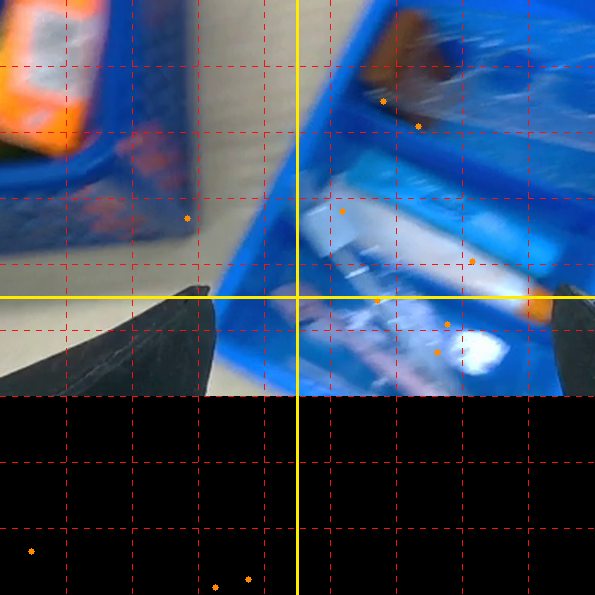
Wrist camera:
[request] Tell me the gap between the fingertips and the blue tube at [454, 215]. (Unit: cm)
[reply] 26.1
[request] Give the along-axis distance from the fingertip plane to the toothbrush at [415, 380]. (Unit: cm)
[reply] 7.7
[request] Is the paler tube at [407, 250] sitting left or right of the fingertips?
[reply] right
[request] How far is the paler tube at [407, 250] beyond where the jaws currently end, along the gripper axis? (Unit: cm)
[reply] 15.4
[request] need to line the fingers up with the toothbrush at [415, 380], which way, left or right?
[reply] right
